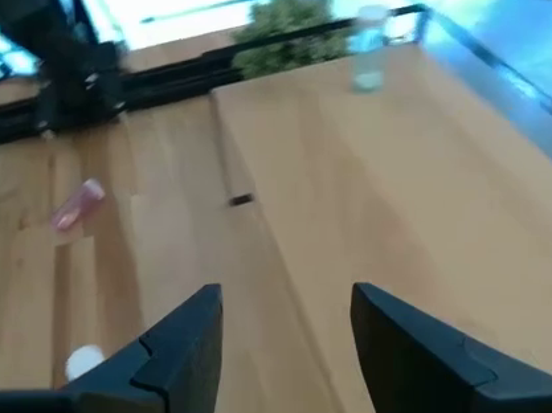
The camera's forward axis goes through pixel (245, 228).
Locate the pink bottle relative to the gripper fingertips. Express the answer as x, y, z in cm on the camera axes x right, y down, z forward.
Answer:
(-20.2, -5.2, 38.7)
